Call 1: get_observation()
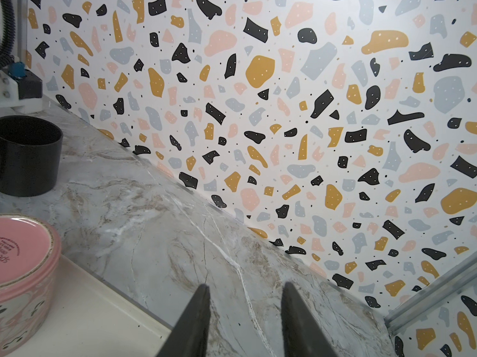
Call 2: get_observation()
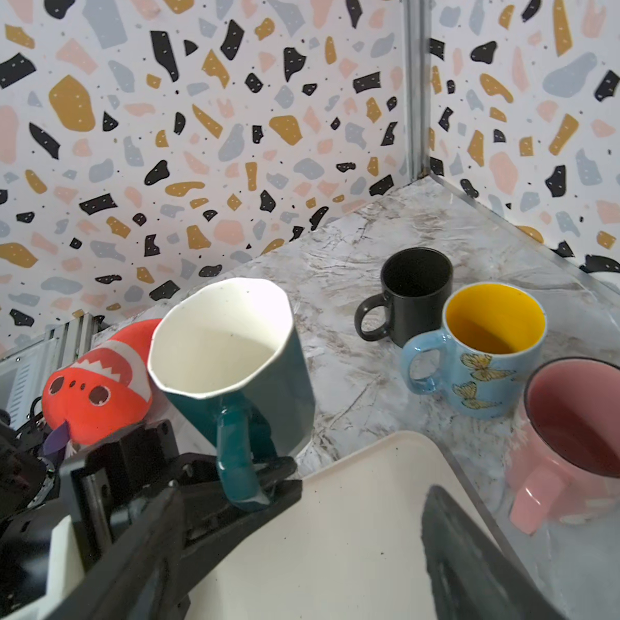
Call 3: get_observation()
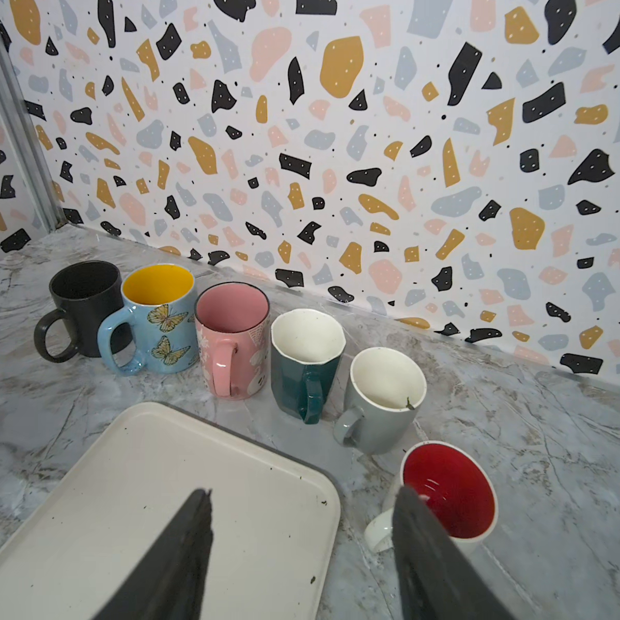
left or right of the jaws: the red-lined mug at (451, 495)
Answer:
right
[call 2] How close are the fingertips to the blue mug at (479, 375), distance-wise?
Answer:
approx. 0.278 metres
